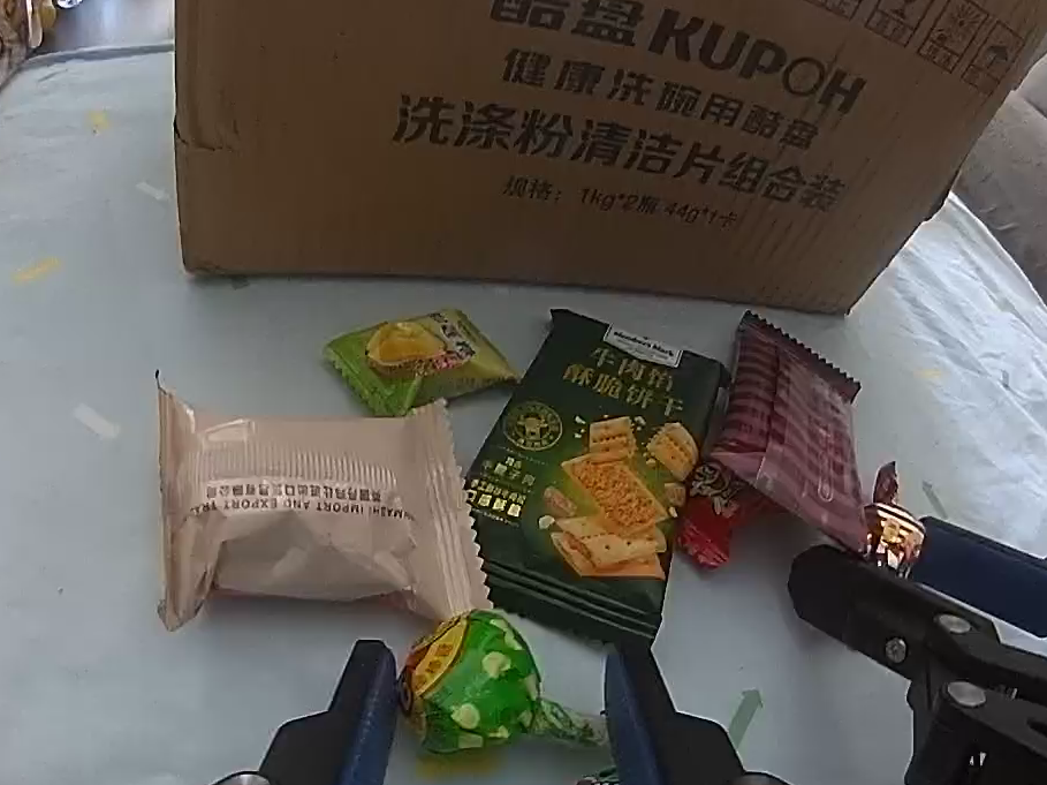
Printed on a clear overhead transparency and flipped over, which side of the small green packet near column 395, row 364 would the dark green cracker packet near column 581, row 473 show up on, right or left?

left

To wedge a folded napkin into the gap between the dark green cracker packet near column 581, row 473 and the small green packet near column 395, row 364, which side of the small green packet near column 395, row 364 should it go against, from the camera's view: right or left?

right

